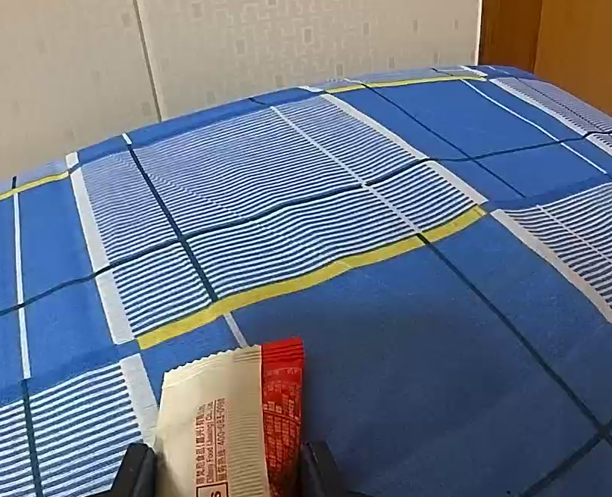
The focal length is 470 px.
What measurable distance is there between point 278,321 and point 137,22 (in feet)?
0.855

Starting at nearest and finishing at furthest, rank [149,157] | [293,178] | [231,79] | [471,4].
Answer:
[293,178] → [149,157] → [231,79] → [471,4]

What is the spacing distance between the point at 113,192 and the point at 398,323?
0.166m

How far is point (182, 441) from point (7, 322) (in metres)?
0.110

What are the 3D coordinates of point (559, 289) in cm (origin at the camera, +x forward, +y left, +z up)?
(18.1, -11.1, -1.3)

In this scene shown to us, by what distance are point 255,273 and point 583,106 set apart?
0.377m

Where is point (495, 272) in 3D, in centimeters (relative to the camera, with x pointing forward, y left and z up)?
(18.7, -8.1, -0.7)

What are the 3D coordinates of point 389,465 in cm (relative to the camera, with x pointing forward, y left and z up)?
(12.3, -2.6, -6.1)

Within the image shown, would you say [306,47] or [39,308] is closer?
[39,308]

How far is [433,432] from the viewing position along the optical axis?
13.1cm

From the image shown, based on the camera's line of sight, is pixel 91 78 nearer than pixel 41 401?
No

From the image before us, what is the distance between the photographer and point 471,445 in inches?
5.01

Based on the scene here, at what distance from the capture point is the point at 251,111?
0.312 metres

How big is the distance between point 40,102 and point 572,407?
35.9 centimetres

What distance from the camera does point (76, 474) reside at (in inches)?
4.59

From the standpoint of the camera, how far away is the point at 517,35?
0.504 meters

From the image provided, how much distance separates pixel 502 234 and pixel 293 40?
256 millimetres

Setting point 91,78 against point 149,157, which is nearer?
point 149,157

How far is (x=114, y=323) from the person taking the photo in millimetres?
165

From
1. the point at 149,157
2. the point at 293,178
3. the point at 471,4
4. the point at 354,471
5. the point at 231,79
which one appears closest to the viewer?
the point at 354,471

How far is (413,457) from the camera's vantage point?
0.125m

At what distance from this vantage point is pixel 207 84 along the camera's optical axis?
356 millimetres

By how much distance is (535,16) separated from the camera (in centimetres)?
49.7
